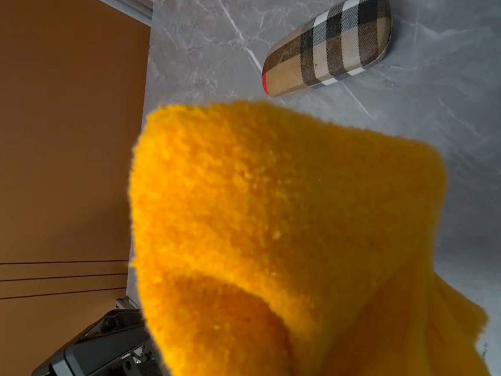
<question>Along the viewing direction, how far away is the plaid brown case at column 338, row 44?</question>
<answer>~11.1 inches</answer>
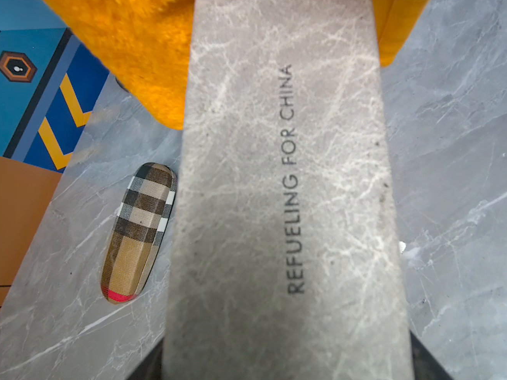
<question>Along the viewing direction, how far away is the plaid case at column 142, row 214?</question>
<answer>~12.1 inches</answer>
